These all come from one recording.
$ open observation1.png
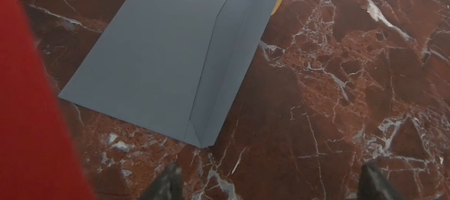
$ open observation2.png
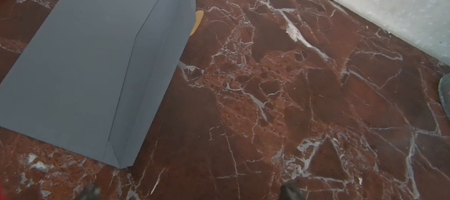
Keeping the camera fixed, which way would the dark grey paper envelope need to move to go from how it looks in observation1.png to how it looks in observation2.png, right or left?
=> left
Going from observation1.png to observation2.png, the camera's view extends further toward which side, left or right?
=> right
